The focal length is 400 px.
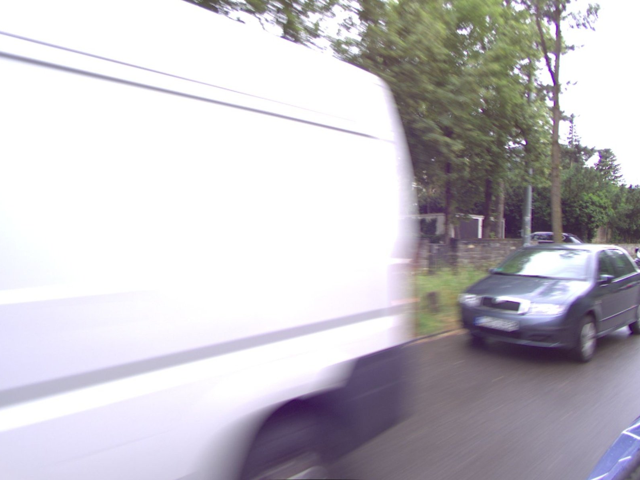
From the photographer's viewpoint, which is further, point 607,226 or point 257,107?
point 607,226

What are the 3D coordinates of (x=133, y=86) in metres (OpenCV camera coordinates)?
(-0.63, -0.50, 1.32)

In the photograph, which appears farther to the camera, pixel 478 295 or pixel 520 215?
pixel 520 215

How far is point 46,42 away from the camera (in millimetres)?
1235

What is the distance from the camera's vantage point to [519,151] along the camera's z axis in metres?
15.8

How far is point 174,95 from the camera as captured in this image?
1407 millimetres

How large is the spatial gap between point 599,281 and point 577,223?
80.2ft

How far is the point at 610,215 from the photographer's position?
28.4 meters

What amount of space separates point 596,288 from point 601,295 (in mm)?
231

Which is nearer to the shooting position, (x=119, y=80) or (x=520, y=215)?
(x=119, y=80)

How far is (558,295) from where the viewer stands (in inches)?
195

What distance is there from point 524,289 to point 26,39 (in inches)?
218

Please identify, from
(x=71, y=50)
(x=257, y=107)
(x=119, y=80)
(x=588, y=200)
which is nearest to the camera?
(x=71, y=50)

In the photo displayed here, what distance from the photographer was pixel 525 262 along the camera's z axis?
23.4 feet

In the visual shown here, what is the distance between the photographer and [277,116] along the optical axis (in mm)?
1605

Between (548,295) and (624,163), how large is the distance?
82.1 meters

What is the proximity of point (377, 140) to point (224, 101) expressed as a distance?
0.91 metres

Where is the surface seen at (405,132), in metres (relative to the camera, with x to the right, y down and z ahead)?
(0.51, -0.62, 2.37)

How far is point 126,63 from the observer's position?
141 cm

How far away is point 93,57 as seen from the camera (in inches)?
50.3

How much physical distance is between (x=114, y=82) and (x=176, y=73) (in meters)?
0.20

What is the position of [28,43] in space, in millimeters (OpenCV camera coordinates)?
(-890, -579, 1195)

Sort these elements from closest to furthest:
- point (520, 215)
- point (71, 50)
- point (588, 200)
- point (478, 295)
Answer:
point (71, 50) → point (478, 295) → point (588, 200) → point (520, 215)
